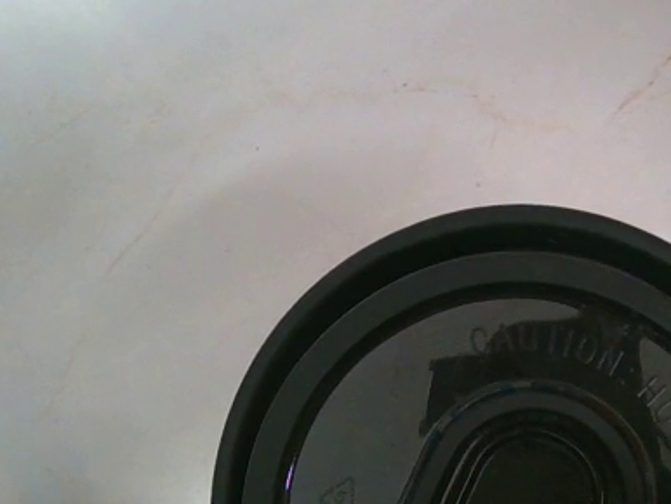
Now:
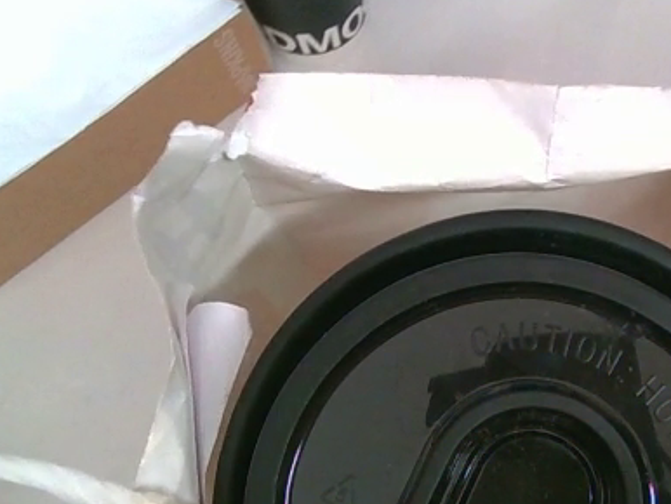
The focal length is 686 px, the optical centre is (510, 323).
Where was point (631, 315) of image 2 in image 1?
moved
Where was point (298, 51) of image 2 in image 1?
out of view
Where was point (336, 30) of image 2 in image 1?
out of view
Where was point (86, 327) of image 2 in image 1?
out of view
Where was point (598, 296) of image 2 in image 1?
moved
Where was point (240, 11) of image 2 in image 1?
out of view
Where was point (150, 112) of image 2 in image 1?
out of view
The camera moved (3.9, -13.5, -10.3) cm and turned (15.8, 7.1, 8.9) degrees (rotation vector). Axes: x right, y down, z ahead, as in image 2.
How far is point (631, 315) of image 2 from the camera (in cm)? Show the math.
Match in image 1: it moved, so can't triangulate
Depth: about 9.2 cm
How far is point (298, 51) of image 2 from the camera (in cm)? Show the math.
Match in image 1: out of view, so can't triangulate
Depth: about 40.1 cm
